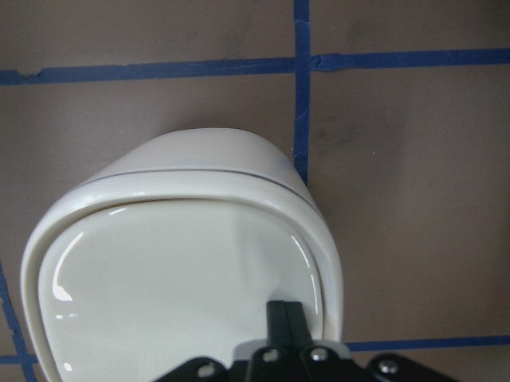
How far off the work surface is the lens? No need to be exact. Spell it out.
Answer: twenty-five centimetres
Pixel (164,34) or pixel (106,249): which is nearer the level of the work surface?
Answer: pixel (164,34)
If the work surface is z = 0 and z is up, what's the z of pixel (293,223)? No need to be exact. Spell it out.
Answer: thirteen centimetres
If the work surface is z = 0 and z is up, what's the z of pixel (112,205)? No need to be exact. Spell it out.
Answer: thirteen centimetres
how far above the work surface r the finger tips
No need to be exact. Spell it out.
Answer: twelve centimetres
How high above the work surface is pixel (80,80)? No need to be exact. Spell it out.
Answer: zero centimetres
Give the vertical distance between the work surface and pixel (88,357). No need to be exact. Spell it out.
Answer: thirteen centimetres
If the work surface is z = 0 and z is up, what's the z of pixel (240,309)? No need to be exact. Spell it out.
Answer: thirteen centimetres
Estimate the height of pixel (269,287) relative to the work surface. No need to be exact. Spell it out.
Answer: thirteen centimetres
